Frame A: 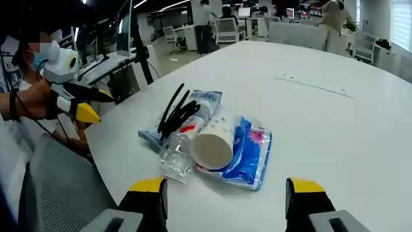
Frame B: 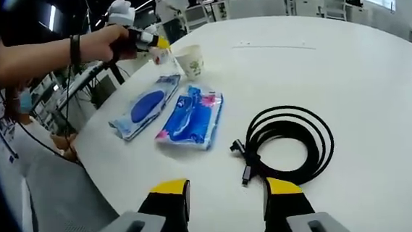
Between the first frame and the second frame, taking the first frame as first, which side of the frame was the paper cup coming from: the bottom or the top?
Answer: The bottom
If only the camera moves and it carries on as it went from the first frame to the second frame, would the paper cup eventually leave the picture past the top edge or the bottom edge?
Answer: The top edge
